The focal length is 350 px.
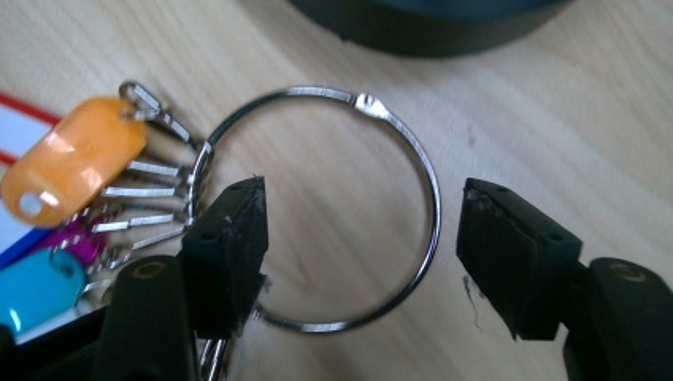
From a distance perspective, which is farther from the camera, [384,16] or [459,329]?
[459,329]

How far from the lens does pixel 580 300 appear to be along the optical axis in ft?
0.21

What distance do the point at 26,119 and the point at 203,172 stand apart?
0.209ft

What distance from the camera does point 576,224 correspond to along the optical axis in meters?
0.13

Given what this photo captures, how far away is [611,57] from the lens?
0.435 ft

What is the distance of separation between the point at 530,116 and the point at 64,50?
174mm

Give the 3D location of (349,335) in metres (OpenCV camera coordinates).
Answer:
(0.005, 0.054, 0.128)

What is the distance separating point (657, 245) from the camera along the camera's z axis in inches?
5.26

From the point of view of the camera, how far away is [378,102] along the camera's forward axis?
127mm

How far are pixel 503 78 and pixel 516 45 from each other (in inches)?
0.54

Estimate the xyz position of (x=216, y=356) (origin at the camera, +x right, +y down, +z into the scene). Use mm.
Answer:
(-43, 60, 123)

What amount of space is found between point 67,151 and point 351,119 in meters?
0.09

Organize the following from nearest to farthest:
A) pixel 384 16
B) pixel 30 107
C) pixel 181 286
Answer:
pixel 181 286, pixel 384 16, pixel 30 107

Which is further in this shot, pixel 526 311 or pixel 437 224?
pixel 437 224

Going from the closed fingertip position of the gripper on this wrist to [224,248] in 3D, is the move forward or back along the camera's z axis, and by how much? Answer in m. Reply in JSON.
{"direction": "back", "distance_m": 0.045}

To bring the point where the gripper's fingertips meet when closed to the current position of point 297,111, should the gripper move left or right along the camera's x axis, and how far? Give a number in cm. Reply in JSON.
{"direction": "left", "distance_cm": 2.3}

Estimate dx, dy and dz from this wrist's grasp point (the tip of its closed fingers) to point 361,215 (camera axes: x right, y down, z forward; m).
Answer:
(0.000, 0.003, 0.016)

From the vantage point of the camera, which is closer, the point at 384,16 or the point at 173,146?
the point at 384,16

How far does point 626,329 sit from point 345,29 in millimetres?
110

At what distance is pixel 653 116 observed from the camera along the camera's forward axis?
0.13 meters

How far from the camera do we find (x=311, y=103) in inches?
5.02

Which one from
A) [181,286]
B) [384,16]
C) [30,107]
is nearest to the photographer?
[181,286]

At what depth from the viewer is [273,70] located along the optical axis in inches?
5.00

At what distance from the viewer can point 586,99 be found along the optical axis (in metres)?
0.13

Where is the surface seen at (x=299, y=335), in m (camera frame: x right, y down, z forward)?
(-0.014, 0.054, 0.127)

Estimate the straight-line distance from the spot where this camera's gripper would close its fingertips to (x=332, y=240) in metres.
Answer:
0.02
